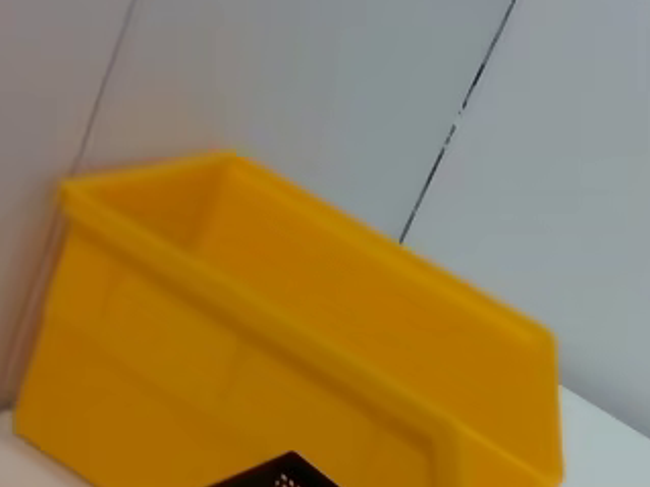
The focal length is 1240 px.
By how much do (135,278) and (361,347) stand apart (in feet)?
0.476

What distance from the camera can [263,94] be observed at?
62.0cm

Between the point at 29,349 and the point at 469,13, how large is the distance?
1.250 ft

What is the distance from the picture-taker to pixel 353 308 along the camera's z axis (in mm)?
593

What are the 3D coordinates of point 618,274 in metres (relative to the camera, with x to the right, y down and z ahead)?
(0.201, 0.021, 0.847)

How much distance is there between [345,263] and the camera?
1.939 ft

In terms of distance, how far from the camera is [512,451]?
1.891 ft

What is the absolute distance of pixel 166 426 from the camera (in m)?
0.501

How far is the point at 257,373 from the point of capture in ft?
1.556

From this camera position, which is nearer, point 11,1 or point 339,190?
point 11,1

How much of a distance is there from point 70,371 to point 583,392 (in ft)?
1.501

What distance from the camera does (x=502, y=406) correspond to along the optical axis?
57.3cm

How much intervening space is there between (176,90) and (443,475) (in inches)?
8.39

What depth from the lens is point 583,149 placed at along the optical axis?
84.3 cm

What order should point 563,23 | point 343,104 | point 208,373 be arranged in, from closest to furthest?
point 208,373 < point 343,104 < point 563,23

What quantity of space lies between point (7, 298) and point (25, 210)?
0.043 m

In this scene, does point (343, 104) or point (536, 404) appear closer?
point (536, 404)

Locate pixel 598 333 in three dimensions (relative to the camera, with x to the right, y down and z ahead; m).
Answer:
(0.190, 0.063, 0.860)

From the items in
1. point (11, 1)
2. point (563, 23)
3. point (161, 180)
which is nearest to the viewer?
point (11, 1)

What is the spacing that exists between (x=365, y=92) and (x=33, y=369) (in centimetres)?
28.6

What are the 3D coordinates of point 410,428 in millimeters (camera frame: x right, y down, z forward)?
(31, 67, 447)

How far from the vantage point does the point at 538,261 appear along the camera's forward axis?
2.854 ft
